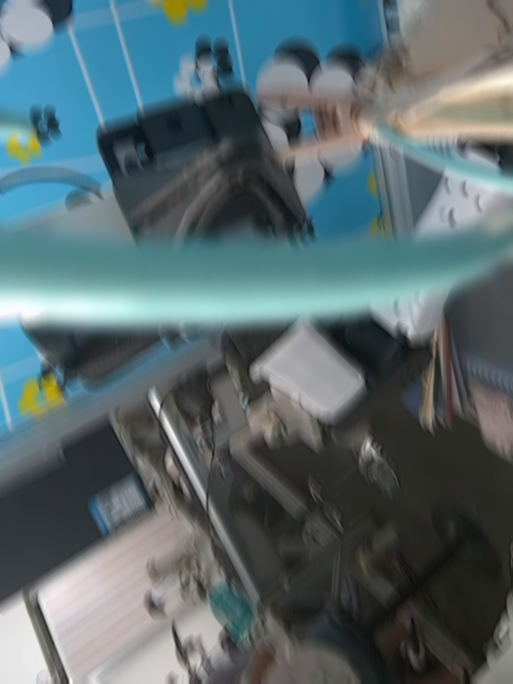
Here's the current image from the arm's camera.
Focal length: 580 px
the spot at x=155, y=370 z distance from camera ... 30.0 inches
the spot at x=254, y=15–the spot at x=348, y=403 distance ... 19.0 inches
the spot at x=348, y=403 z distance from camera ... 21.4 inches
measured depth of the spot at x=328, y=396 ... 20.5 inches
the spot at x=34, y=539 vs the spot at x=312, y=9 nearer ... the spot at x=312, y=9
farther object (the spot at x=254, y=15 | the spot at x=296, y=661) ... the spot at x=296, y=661
